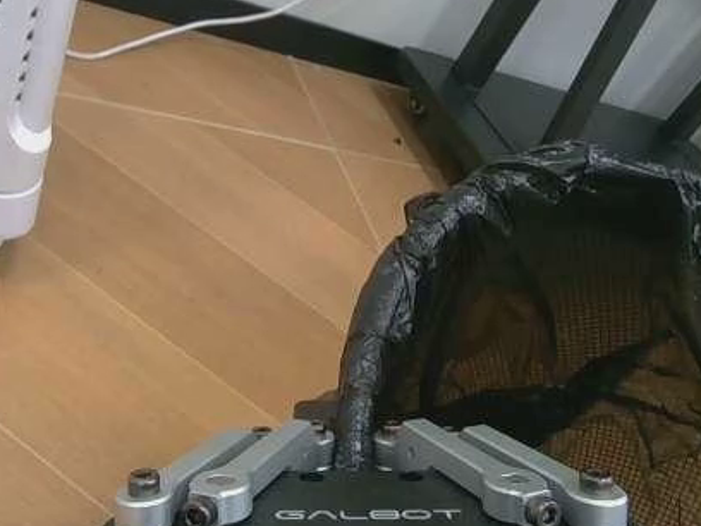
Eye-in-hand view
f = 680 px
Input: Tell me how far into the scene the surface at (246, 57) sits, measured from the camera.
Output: roughly 97.0 centimeters
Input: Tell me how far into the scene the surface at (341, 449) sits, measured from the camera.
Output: roughly 17.2 centimeters
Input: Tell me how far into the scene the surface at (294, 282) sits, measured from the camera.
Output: roughly 66.9 centimeters
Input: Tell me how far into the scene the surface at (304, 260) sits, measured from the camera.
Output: roughly 70.1 centimeters
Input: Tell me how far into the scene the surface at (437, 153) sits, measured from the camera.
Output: roughly 102.0 centimeters
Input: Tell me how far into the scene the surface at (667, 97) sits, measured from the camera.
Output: roughly 138.0 centimeters
